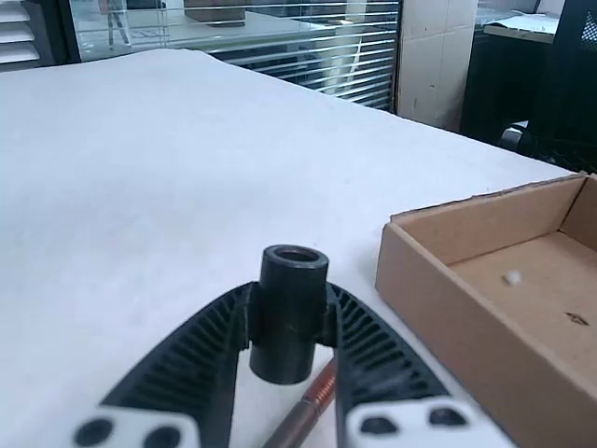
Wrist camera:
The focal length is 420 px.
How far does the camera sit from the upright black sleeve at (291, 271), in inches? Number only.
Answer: 4.5
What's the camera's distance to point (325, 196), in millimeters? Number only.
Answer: 323
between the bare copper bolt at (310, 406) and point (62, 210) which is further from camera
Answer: point (62, 210)
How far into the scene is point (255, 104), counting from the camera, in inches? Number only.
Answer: 20.1
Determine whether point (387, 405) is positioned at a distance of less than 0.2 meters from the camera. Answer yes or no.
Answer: Yes
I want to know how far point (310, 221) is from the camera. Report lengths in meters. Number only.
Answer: 0.290
